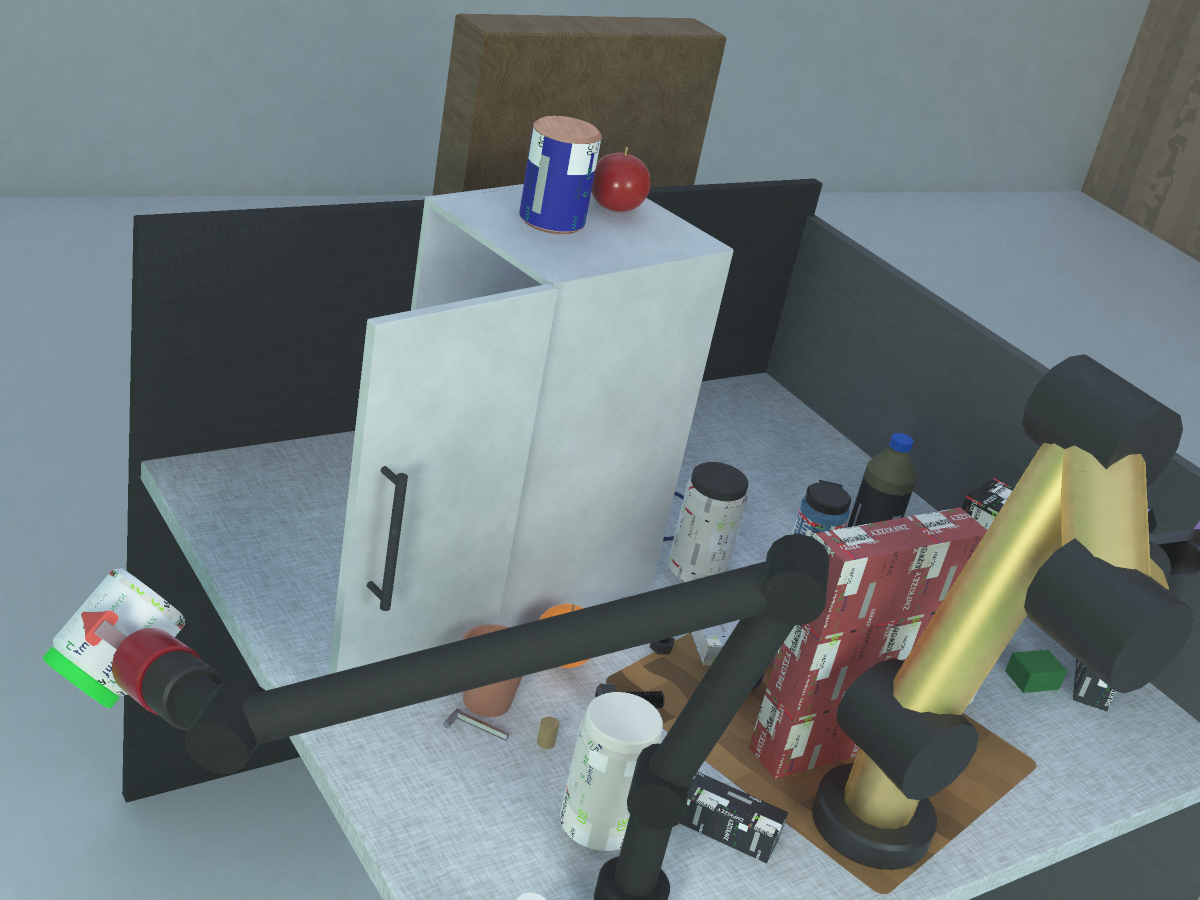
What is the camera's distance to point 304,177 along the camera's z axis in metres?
4.301

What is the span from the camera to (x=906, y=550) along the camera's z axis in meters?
1.512

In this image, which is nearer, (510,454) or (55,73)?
(510,454)

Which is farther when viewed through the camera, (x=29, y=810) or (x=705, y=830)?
(x=29, y=810)

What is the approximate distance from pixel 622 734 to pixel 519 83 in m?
1.403

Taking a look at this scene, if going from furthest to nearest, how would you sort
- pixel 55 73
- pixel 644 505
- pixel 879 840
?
1. pixel 55 73
2. pixel 644 505
3. pixel 879 840

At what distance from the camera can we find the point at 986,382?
6.796ft

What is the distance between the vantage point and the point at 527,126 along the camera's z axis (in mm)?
2543

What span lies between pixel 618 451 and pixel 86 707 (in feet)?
3.829

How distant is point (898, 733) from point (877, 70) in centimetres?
391.4

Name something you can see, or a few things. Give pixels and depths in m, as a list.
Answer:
- nut (663, 646): 1.767 m

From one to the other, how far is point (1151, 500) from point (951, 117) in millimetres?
3642

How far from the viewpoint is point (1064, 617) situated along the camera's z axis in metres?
1.307

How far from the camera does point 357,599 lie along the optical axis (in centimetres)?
151.9

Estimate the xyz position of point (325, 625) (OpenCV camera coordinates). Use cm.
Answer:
(-31.8, 20.3, 170.9)

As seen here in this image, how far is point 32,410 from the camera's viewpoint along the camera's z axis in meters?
3.099

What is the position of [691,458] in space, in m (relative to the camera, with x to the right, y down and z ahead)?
(0.136, 0.013, 2.190)

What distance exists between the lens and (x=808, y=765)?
1638mm
